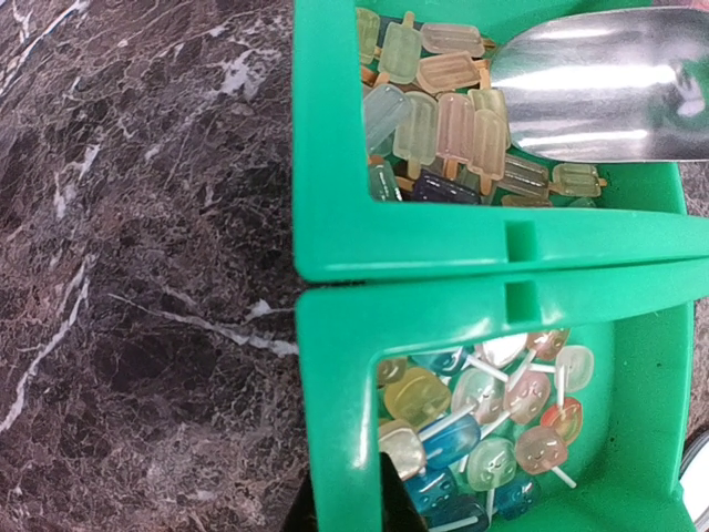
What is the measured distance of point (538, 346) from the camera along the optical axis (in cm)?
13.2

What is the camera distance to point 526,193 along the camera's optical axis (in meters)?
0.136

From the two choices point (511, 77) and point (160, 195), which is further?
point (160, 195)

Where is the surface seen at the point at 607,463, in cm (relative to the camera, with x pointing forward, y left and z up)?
(14.1, -13.1, -9.8)

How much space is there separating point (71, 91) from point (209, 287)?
15.2 centimetres

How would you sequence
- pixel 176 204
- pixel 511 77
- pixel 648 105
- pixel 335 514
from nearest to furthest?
pixel 335 514 → pixel 648 105 → pixel 511 77 → pixel 176 204

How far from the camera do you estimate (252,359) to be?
158 mm

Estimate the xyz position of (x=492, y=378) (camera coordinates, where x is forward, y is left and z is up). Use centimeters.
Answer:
(12.8, -5.4, -4.0)

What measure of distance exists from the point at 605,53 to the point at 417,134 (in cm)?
8.2

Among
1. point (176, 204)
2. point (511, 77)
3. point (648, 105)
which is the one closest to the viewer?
point (648, 105)

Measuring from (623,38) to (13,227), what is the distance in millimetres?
310

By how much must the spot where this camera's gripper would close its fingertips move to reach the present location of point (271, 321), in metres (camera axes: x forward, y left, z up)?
(0.066, 0.033, 0.031)

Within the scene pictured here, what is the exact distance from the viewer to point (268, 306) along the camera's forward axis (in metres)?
0.159

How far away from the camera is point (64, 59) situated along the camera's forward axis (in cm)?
16.8

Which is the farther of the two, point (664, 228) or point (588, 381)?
point (588, 381)

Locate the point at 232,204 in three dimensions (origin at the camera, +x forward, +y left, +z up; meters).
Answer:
(0.161, 0.050, 0.028)

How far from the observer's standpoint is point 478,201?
0.130 meters

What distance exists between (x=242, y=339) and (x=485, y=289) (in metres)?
0.125

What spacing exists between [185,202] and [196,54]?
3.17 inches

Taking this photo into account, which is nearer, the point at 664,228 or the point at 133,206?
the point at 664,228

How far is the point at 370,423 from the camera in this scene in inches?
2.04

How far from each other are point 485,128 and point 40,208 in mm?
227

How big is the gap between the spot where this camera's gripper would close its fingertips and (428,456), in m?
0.042

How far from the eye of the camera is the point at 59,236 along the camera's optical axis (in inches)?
6.39

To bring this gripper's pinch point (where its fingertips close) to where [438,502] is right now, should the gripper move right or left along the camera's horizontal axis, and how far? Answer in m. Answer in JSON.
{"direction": "right", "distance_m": 0.033}

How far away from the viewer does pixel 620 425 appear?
5.46 inches

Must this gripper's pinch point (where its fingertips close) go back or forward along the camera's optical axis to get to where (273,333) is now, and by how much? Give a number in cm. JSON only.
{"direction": "forward", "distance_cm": 6.6}
